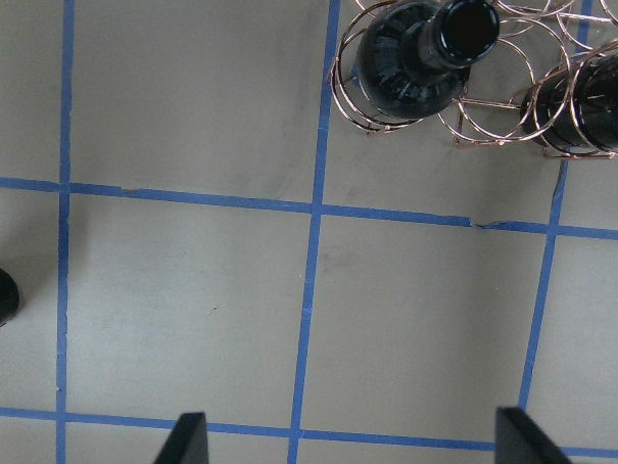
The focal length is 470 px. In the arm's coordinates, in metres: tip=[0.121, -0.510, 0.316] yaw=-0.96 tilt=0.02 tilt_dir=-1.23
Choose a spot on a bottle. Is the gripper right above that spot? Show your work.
Bottle: pixel (420, 46)
Spot straight below the gripper: (319, 273)
Error right in the picture: about 0.045 m
Error up in the picture: about 0.148 m
Picture right, in the arm's axes = (cos(yaw), sin(yaw)) = (cos(-0.96), sin(-0.96)) = (0.574, -0.819)
Picture up, in the arm's axes = (-sin(yaw), cos(yaw)) = (0.819, 0.574)
Move = error right * picture right + error up * picture up = 0.045 * (0.574, -0.819) + 0.148 * (0.819, 0.574) = (0.147, 0.048) m
New position = tip + move = (0.121, -0.510) + (0.147, 0.048) = (0.268, -0.462) m
Distance to move = sqrt(0.147^2 + 0.048^2) = 0.155 m
Lined up (within 0.02 m)? 0.155 >= 0.02, so no
